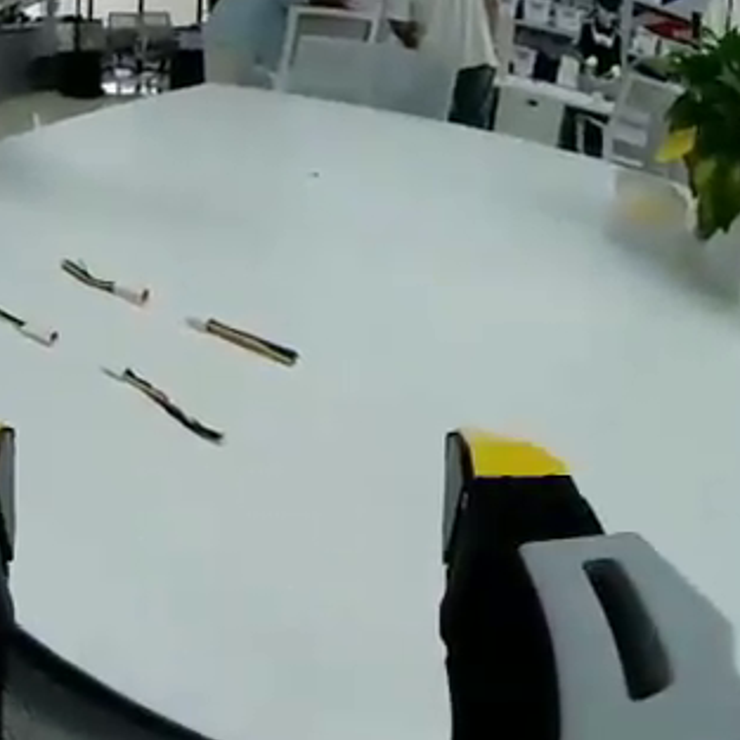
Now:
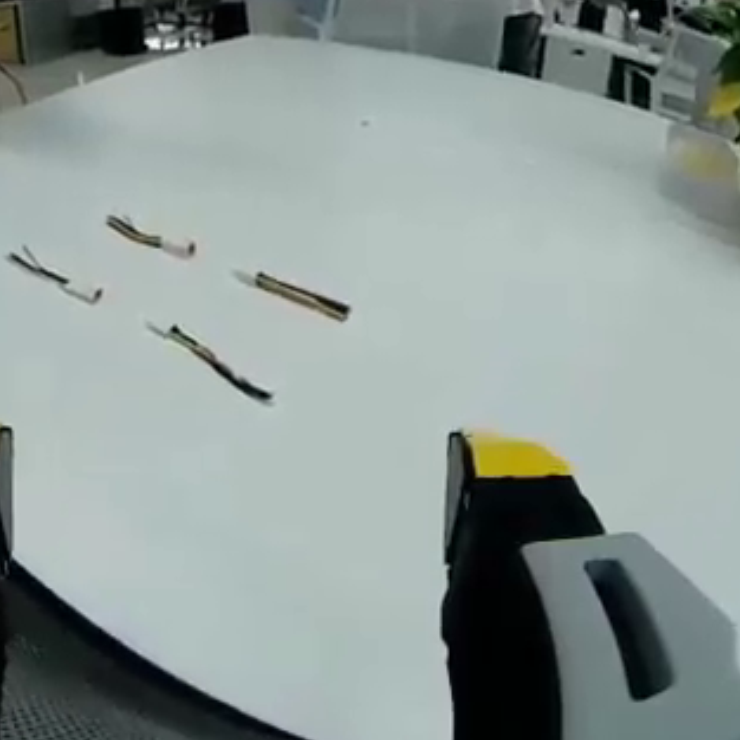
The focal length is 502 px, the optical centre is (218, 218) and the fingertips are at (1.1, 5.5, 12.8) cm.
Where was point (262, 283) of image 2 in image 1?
[213, 329]
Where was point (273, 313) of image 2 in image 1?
[223, 358]
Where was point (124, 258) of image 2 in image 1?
[77, 302]
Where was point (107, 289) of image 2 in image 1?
[62, 332]
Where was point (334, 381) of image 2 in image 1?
[286, 423]
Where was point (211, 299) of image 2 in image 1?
[163, 343]
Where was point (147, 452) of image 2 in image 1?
[103, 490]
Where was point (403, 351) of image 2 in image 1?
[351, 394]
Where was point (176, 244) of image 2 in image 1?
[129, 290]
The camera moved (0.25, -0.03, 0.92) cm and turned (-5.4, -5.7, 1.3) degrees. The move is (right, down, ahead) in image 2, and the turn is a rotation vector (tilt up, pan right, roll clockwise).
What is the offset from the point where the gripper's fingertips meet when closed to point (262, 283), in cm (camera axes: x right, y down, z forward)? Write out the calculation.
Same point in image 1: (213, 329)
Lens distortion: small
Corrected for the turn = (213, 329) rotated by (5.4, 5.7, -1.3) degrees = (265, 280)
Shift in x = 265 − 262 = 3 px, too small to triangulate
Depth by eye ≈ 33.9 cm
Right of the camera = (x − centre x) × depth / focal length = (262 − 218) × 33.9 / 502 = 3.0 cm
Down from the camera = (y − centre y) × depth / focal length = (283 − 218) × 33.9 / 502 = 4.4 cm
Offset = (right, down, depth) − fingertips = (3.0, 4.4, 33.9) − (1.1, 5.5, 12.8) = (1.9, -1.1, 21.1) cm
If I closed now, would that point be between the fingertips? no
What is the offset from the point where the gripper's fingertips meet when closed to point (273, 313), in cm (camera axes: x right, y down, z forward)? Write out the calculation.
Same point in image 1: (223, 358)
Lens distortion: small
Corrected for the turn = (223, 358) rotated by (5.4, 5.7, -1.3) degrees = (275, 308)
Shift in y = 308 − 313 = -5 px, too small to triangulate
Depth by eye ≈ 31.1 cm
Right of the camera = (x − centre x) × depth / focal length = (273 − 218) × 31.1 / 502 = 3.4 cm
Down from the camera = (y − centre y) × depth / focal length = (313 − 218) × 31.1 / 502 = 5.9 cm
Offset = (right, down, depth) − fingertips = (3.4, 5.9, 31.1) − (1.1, 5.5, 12.8) = (2.3, 0.4, 18.3) cm
If I closed now, would that point be between the fingertips? no
